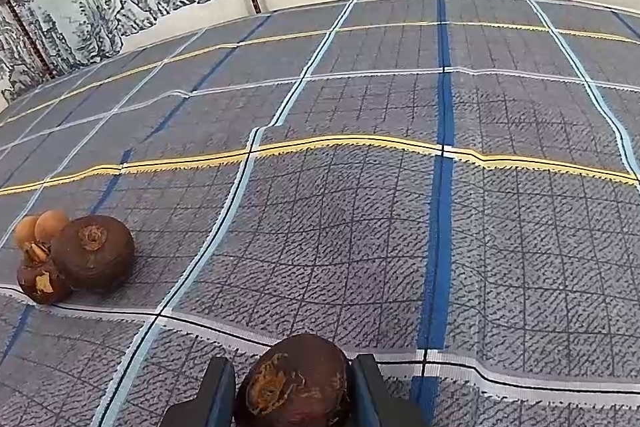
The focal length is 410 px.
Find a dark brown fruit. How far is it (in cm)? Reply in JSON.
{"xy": [296, 396], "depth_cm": 10.3}
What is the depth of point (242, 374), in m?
0.140
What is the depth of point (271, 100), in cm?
27.5
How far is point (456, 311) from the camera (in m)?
0.132
